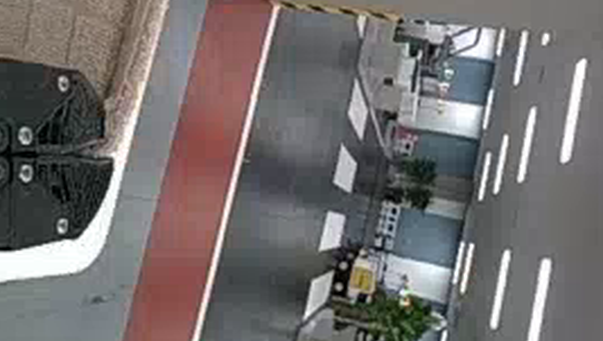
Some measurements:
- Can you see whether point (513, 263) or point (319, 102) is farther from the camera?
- Point (513, 263).
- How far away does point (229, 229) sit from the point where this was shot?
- 3.20 m.
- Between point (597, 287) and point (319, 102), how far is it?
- 2.94 m.
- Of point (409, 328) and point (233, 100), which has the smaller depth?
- Point (233, 100).
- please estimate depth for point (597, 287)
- 4.31 m.
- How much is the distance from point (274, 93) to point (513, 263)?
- 5.59 m.
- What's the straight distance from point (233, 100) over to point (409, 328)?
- 7.00 m.
